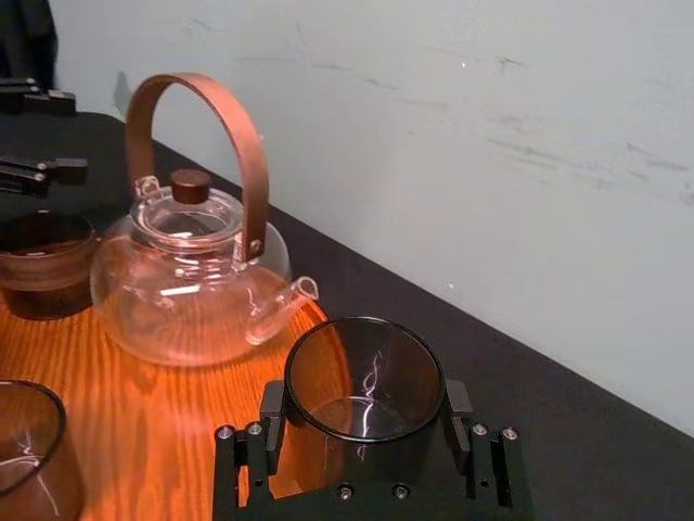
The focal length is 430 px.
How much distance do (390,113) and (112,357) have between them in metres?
0.321

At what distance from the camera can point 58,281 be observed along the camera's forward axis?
314 mm

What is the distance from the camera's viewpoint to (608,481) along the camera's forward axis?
0.925 feet

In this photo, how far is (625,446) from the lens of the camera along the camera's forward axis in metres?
0.309

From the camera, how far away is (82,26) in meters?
0.759

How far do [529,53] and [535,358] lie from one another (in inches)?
9.93

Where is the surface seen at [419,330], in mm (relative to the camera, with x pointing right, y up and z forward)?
(63, -57, 387)

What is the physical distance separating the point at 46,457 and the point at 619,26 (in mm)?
410

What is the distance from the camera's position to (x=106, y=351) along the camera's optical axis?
30.9cm

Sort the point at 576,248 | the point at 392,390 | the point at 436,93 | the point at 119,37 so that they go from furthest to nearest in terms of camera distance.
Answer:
the point at 119,37
the point at 436,93
the point at 576,248
the point at 392,390

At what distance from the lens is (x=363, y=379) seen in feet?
0.697

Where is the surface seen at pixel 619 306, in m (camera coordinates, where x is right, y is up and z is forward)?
(0.217, -0.032, 0.340)

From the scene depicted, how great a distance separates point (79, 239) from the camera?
0.354 metres

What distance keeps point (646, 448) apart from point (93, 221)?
21.75 inches

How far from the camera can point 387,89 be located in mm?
411

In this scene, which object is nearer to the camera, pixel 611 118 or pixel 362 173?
pixel 611 118

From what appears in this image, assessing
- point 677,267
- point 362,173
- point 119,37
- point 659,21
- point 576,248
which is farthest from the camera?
point 119,37

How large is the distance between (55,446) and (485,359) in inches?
12.01

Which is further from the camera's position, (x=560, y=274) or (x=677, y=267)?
(x=560, y=274)

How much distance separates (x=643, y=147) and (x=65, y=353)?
1.429 feet

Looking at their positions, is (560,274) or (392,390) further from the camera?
(560,274)

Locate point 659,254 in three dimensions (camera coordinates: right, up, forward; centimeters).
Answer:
(22.9, 0.9, 31.2)

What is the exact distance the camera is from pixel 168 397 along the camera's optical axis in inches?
11.14
